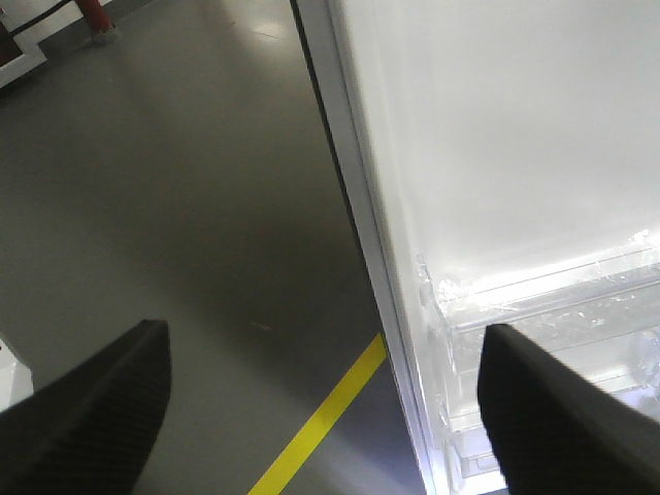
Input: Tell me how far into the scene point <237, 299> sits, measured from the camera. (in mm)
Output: 1502 mm
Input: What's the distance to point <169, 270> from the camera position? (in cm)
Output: 167.2 cm
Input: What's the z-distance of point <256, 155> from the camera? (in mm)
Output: 1994 mm
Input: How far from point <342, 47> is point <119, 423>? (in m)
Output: 0.207 m
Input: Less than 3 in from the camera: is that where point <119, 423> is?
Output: no
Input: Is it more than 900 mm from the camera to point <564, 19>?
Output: no
